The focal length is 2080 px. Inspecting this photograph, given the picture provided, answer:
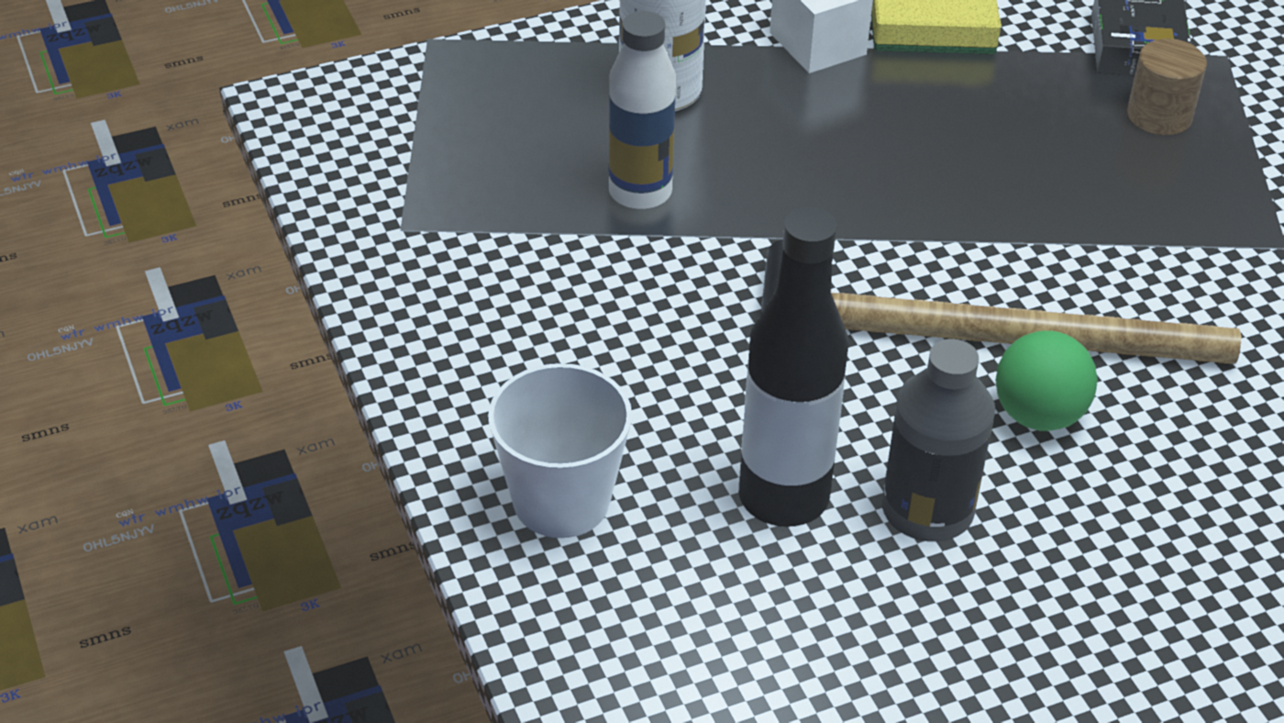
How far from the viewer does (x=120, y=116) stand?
2.710 meters

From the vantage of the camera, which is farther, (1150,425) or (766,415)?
(1150,425)

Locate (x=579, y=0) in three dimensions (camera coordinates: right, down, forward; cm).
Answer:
(-8.8, -50.5, 291.0)

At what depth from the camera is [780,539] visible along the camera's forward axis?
1.328 meters

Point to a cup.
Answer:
(560, 432)

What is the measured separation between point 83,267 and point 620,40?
3.659 ft

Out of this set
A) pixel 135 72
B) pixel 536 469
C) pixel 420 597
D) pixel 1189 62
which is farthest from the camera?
pixel 135 72

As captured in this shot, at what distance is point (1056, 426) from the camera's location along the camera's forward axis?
1371 millimetres

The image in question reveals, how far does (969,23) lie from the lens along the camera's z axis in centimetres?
167.6

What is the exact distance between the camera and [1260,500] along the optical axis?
1358 millimetres

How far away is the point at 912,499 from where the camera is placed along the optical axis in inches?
51.45

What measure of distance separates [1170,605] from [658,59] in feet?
1.689

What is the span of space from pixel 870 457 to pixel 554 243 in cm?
30.0

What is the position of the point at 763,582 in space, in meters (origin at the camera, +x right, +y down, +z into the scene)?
(0.076, 0.138, 1.303)

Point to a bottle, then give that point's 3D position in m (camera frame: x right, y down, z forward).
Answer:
(938, 446), at (0.180, 0.052, 1.266)

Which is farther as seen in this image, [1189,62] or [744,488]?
[1189,62]

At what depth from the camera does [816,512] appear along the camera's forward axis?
133.6cm

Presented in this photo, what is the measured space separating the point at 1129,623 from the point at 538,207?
538 mm

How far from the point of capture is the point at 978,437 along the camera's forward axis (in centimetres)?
126.7
